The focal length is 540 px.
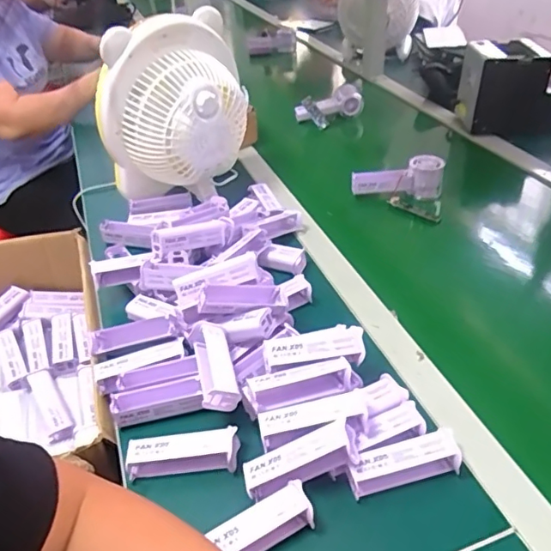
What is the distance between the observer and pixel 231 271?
623 millimetres

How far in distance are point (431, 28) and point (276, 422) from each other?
4.893ft

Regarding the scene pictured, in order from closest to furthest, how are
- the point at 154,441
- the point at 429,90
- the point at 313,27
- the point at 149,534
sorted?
the point at 149,534 → the point at 154,441 → the point at 429,90 → the point at 313,27

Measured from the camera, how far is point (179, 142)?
2.618 ft

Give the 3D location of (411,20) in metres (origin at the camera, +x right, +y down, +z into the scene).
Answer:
(0.363, -0.681, 1.429)

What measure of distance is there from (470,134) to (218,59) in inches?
20.62

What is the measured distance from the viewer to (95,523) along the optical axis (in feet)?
1.21

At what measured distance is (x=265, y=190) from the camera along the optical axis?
885 millimetres

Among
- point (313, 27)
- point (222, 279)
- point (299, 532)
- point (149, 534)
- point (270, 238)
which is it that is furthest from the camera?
point (313, 27)

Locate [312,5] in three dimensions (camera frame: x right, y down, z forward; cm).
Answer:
(17.3, -124.7, 247.6)

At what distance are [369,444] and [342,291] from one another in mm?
259

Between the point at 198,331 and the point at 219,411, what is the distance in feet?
0.32

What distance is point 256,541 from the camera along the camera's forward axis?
0.43m

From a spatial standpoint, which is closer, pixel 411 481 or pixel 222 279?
pixel 411 481

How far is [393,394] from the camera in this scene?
52.9 centimetres

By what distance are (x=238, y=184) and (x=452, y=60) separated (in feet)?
2.15

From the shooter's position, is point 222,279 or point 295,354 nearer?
point 295,354

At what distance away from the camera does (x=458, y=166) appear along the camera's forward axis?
1.15 metres

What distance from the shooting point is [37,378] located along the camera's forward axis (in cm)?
72.8

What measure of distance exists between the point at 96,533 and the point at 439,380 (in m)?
0.37

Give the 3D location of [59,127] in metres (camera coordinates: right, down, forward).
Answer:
(-0.598, -0.410, 1.484)

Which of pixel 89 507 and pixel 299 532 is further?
pixel 299 532

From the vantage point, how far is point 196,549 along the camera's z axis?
357mm
